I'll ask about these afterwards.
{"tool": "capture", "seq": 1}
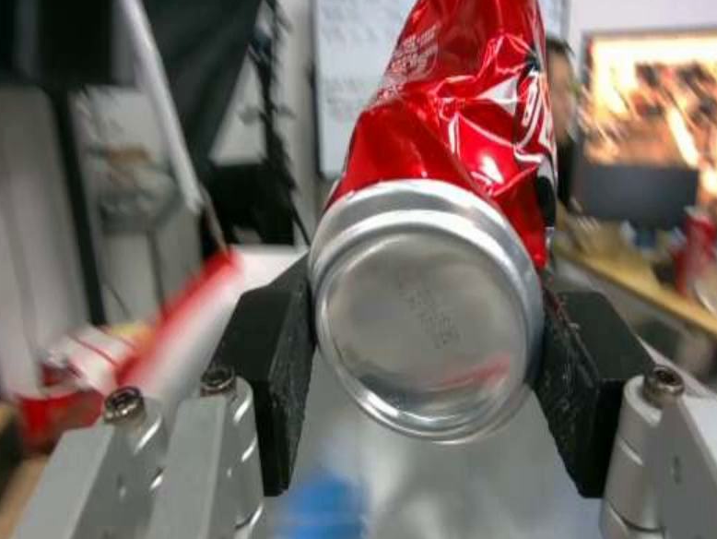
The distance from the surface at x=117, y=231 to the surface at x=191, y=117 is 0.62 metres.
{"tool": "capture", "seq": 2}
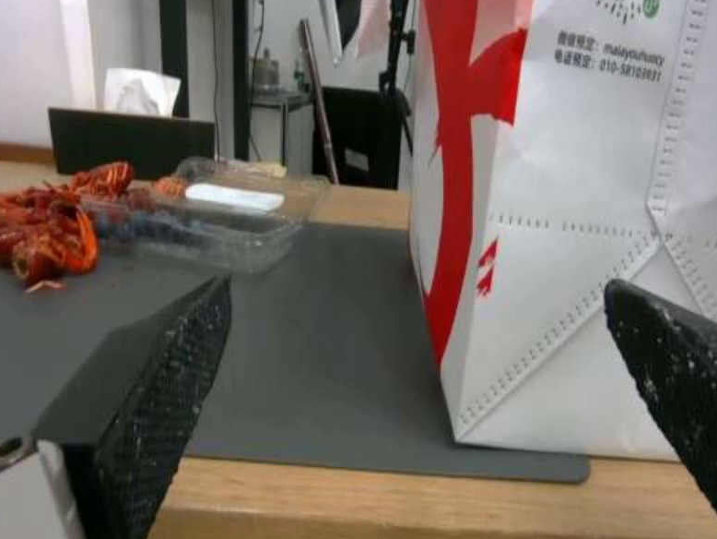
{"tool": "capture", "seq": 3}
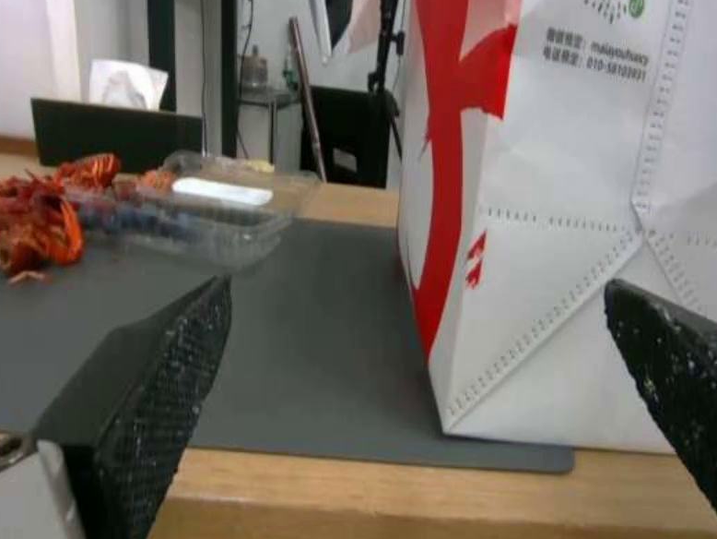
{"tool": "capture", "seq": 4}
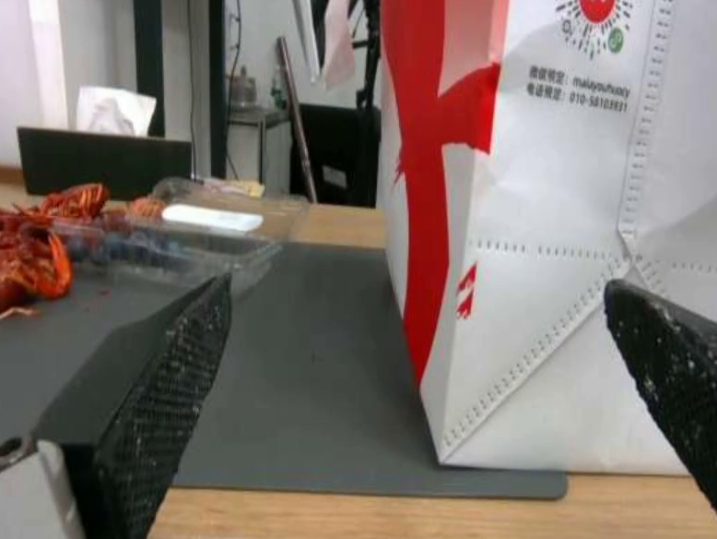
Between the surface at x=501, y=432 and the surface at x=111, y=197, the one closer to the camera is the surface at x=501, y=432.
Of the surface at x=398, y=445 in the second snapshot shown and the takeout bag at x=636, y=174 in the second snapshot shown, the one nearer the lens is the takeout bag at x=636, y=174 in the second snapshot shown.
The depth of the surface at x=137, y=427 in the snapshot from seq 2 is 0.08 metres.
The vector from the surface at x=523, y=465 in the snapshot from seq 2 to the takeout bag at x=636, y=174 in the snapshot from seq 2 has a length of 0.12 metres.
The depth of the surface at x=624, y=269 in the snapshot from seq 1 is 1.23 metres.
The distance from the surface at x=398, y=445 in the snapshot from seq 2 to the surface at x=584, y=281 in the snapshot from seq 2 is 0.12 metres.
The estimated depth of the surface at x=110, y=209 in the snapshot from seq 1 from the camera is 1.62 metres.
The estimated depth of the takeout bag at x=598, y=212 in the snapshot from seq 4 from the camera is 0.22 metres.
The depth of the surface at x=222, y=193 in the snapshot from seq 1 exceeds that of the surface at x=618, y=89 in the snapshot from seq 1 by 1.41 metres.
